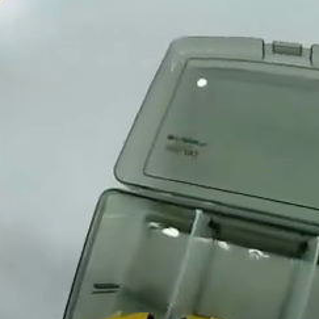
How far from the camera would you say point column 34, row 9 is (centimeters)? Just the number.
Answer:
41.1
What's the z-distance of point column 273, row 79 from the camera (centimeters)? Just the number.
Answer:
15.8
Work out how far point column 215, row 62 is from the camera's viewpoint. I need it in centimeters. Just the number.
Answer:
17.5
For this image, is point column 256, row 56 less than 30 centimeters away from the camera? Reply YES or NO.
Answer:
YES
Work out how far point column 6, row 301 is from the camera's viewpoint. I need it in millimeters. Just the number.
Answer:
195
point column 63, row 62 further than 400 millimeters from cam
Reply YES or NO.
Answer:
NO
